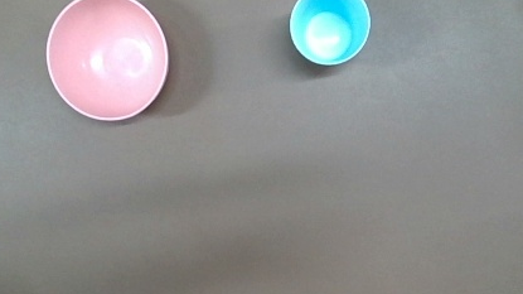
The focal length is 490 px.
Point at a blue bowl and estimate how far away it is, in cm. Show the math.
Pixel: (330, 22)
Endpoints: (290, 24), (369, 24)
Size in pixels = 369 - 290 = 79 px
True size ≈ 8.3 cm
Distance from the camera = focal length * true size / size in pixels = 490 * 8.3 / 79 = 51.5 cm
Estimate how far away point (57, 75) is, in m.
0.54
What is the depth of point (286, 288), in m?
0.59
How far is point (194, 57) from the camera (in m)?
0.56
